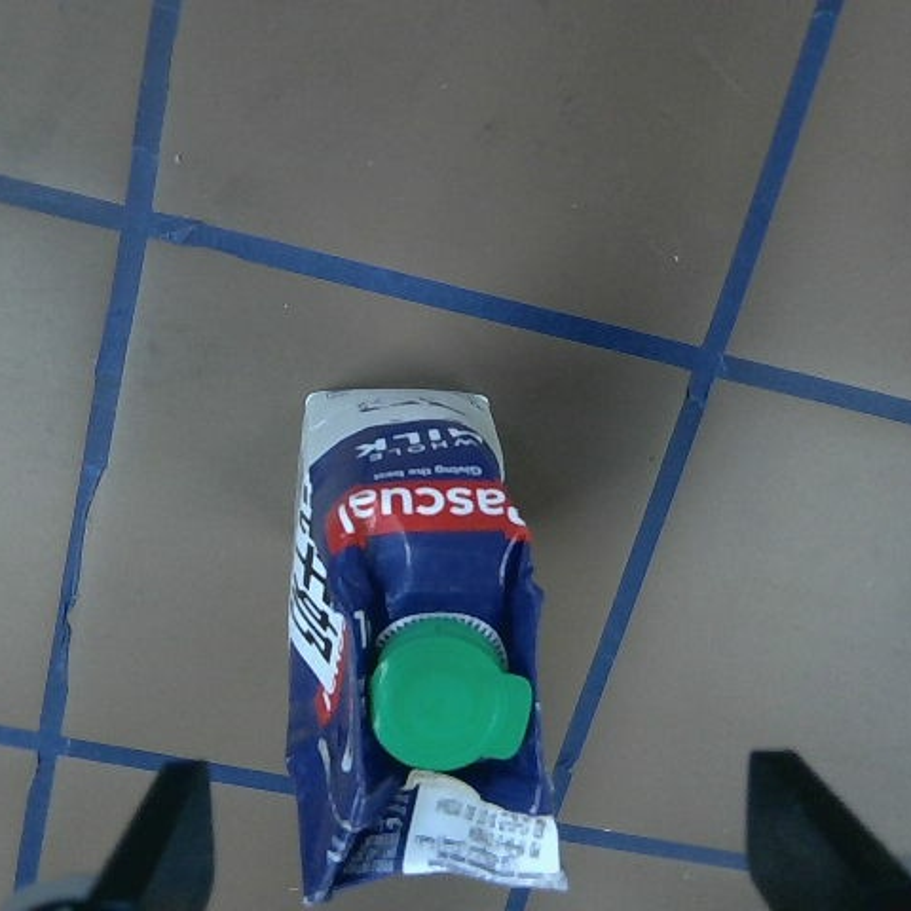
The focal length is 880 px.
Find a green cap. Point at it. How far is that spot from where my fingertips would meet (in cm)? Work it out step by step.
Where the fingertips would meet: pixel (475, 779), depth ≈ 16.0 cm
Green cap: pixel (448, 710), depth ≈ 18.7 cm
Forward = object depth − fingertip depth = 18.7 − 16.0 = 2.7 cm
Right of the fingertips ≈ -0.4 cm
Down from the fingertips ≈ -0.4 cm
Straight-line distance = √(forward² + right² + down²) = √(2.7² + (-0.4)² + (-0.4)²) = 2.8 cm
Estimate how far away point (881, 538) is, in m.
0.393
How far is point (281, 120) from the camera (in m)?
0.328
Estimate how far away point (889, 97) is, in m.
0.338
